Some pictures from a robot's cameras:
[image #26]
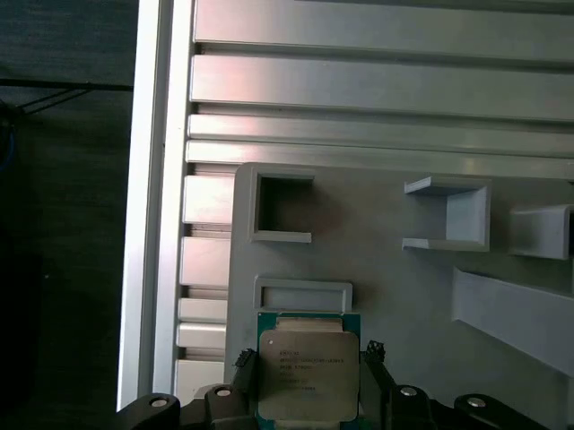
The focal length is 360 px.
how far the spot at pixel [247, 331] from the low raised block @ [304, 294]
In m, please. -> Straight line: 0.044m.
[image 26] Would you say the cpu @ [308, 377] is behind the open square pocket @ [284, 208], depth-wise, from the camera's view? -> No
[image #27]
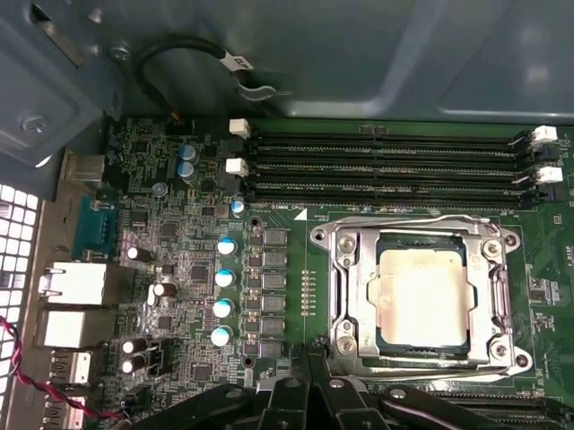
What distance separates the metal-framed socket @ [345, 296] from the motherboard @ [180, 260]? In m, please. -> It's about 0.082m.
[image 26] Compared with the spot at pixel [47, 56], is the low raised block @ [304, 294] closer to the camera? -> Yes
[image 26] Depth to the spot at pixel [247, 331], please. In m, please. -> Around 0.221m.
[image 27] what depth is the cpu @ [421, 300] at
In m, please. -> The cpu @ [421, 300] sits about 0.162m away.
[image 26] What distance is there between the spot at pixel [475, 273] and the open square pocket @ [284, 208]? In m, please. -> Looks like 0.122m.
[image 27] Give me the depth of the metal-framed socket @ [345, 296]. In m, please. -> 0.166m or so.
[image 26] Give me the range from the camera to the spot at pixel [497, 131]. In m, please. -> Its depth is about 0.231m.
